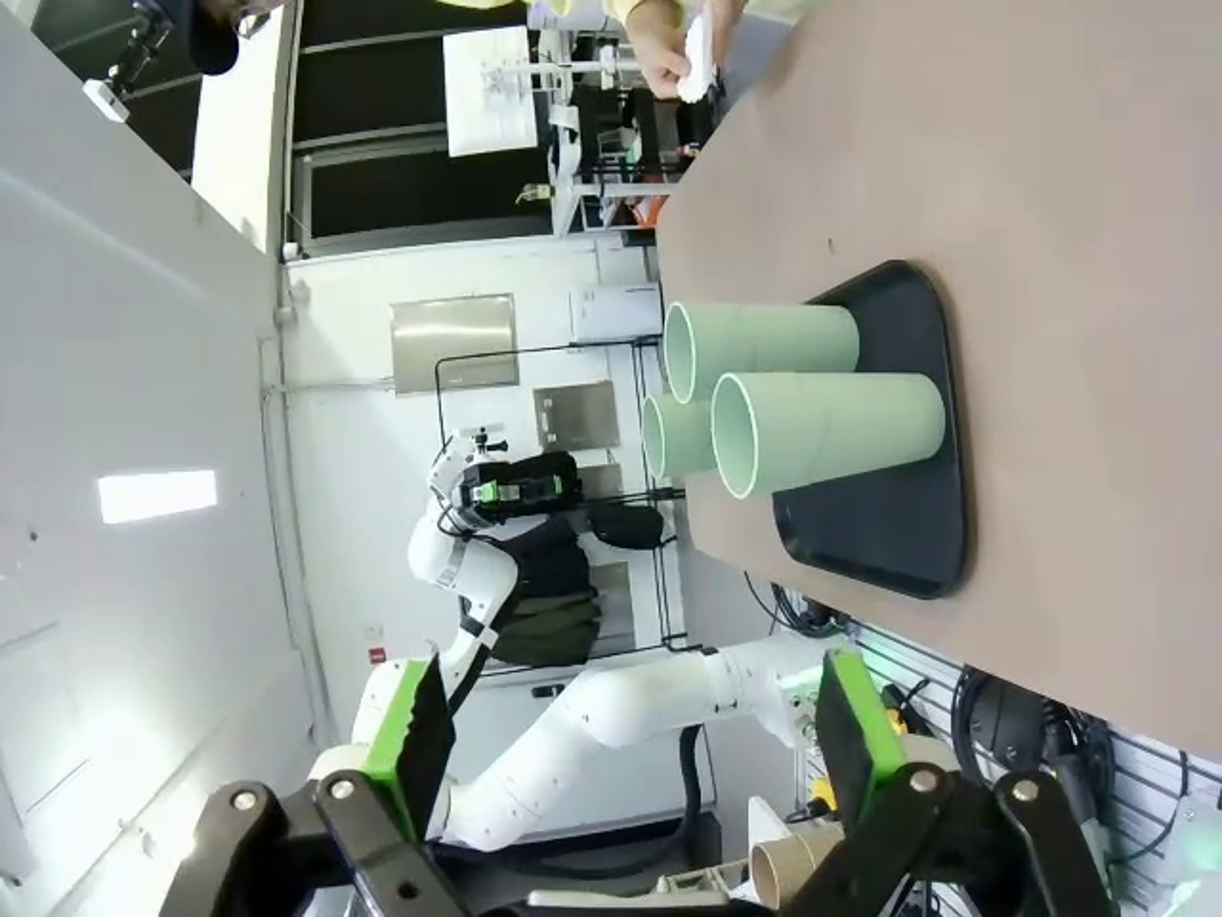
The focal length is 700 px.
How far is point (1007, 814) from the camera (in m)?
0.093
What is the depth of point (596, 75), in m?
2.822
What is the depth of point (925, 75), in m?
0.411
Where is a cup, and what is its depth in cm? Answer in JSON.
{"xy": [791, 430], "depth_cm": 43.4}
